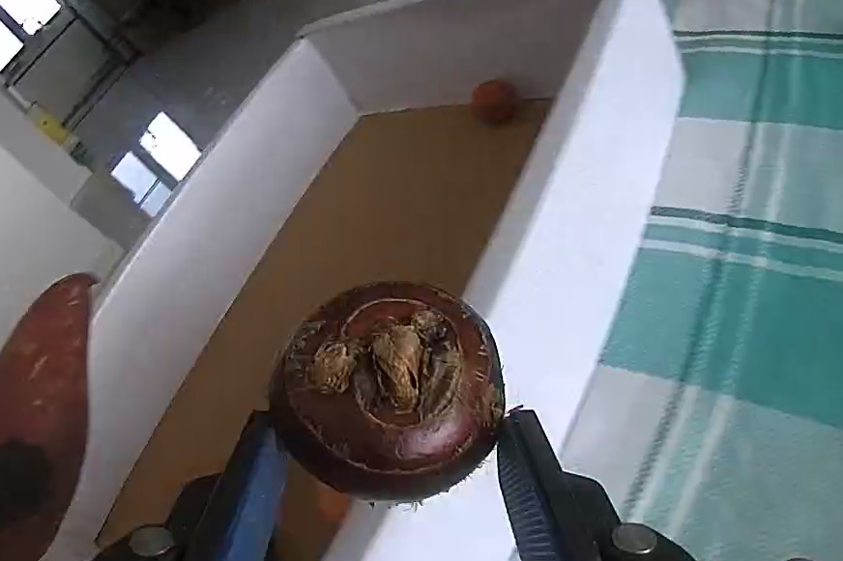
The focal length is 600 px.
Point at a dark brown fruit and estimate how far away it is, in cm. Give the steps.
Location: (388, 387)
Edges: (270, 391), (503, 391)
Size in the image = 503 − 270 = 233 px
Actual size ≈ 4.5 cm
Distance from the camera = focal length × actual size / size in the image = 600 × 4.5 / 233 = 11.6 cm
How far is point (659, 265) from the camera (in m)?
0.28
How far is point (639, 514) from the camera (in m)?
0.22
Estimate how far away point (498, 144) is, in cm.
40.6
